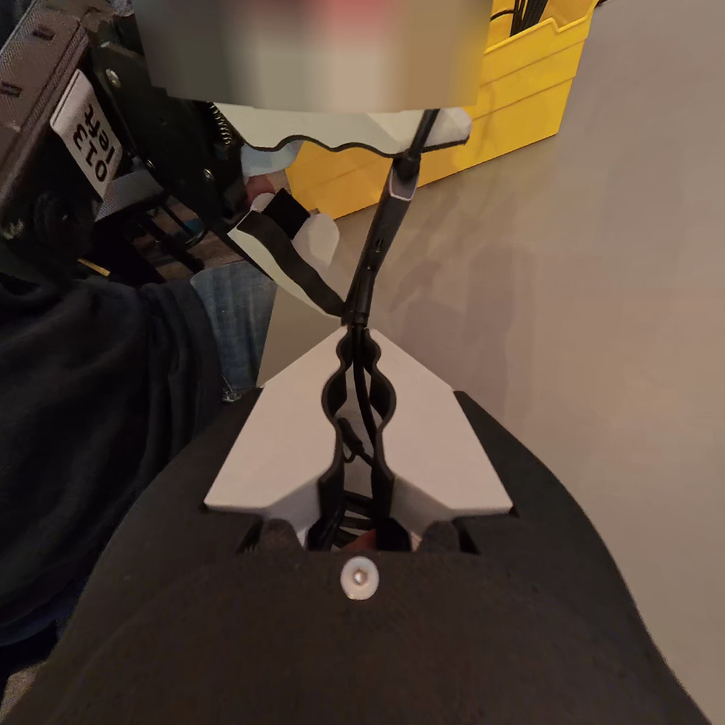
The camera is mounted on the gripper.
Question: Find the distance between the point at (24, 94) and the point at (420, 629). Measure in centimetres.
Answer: Estimated: 19.4cm.

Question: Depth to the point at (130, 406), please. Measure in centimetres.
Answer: I'd say 29.1cm.

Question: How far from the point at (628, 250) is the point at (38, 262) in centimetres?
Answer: roughly 35.9cm

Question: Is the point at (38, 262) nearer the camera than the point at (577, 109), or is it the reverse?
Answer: the point at (38, 262)

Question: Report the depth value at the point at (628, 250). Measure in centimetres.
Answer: 25.2cm from the camera.

